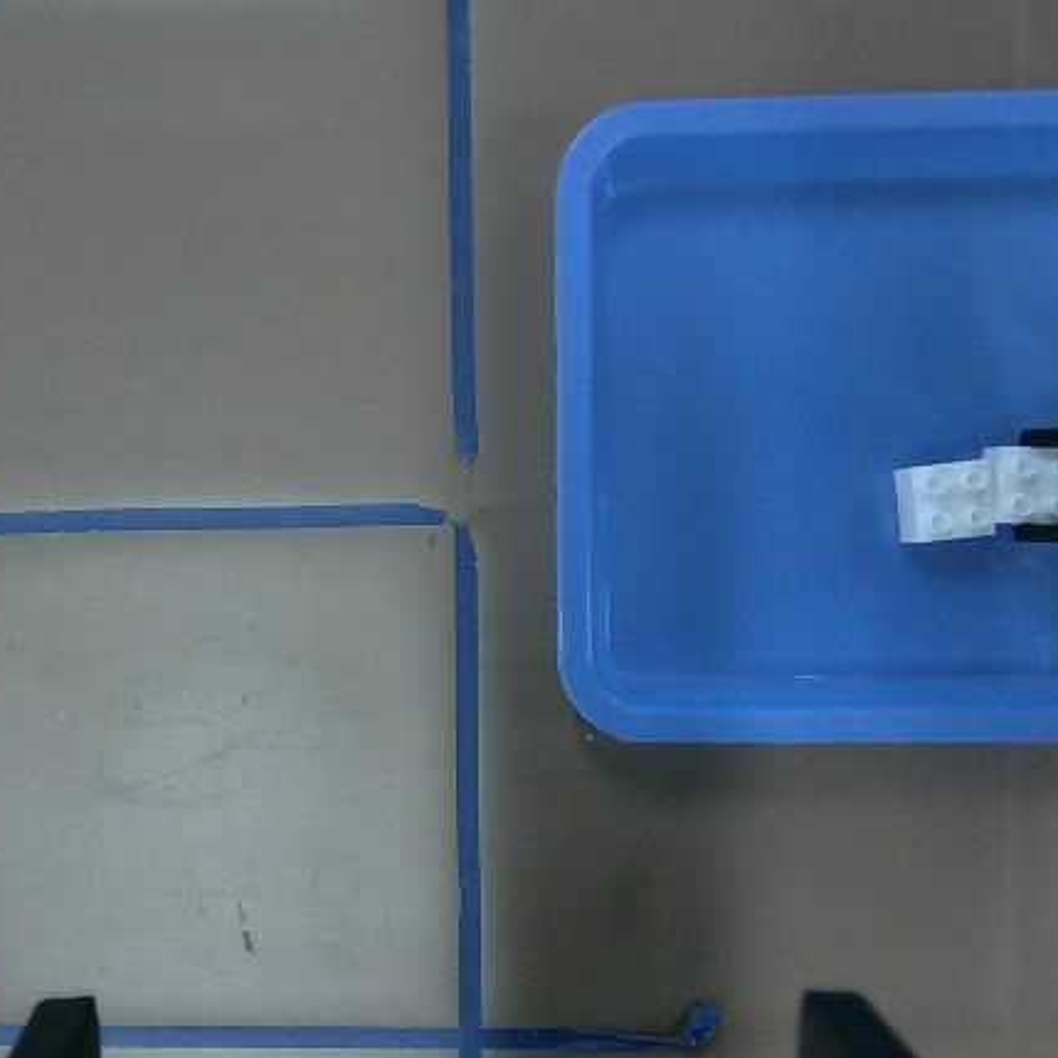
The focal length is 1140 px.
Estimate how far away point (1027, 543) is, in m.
0.499
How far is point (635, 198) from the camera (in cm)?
50.4
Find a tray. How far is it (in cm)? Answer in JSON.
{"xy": [822, 294], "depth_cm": 50.0}
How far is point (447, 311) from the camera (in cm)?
51.1
